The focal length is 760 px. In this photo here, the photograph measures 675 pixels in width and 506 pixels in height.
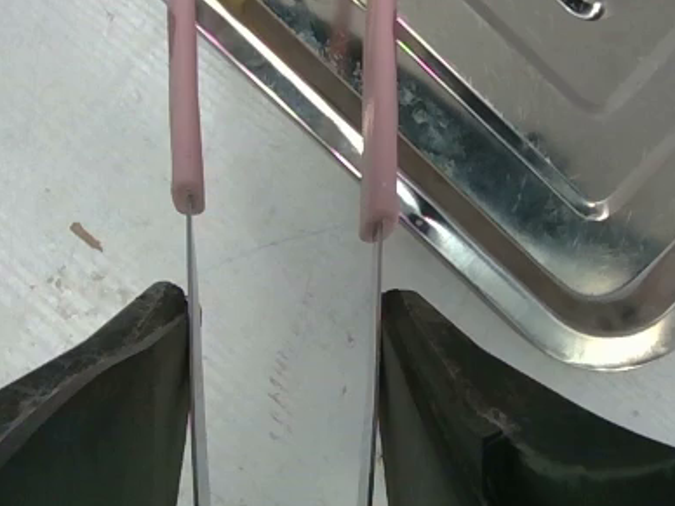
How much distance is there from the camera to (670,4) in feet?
0.786

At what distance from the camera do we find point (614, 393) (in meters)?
0.255

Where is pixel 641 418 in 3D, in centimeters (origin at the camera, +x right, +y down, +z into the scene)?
(10.0, 5.4, 25.7)

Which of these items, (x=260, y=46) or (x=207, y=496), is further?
(x=207, y=496)

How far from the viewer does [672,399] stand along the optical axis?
257 mm

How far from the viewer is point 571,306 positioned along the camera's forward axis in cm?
24.7

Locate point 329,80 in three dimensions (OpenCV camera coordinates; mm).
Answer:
(-3, -54, 233)

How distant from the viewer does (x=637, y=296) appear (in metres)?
0.249

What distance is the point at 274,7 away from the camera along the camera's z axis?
9.04 inches

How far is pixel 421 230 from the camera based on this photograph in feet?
0.783

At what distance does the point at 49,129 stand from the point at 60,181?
0.055 ft

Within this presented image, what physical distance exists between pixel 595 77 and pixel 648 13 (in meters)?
0.026

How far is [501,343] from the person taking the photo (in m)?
0.252

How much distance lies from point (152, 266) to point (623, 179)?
6.05 inches

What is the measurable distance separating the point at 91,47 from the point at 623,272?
0.605 ft

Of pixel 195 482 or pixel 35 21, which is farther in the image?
pixel 195 482

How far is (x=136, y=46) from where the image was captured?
23.0 cm

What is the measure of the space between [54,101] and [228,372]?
0.103 metres

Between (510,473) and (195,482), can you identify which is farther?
(195,482)

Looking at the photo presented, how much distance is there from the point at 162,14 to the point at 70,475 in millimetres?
190

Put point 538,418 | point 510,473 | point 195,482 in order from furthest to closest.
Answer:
point 195,482
point 538,418
point 510,473

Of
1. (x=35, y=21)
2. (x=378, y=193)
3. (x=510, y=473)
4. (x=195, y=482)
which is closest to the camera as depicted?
(x=510, y=473)

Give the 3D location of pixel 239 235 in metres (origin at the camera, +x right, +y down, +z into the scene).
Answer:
(-0.031, -0.006, 0.240)
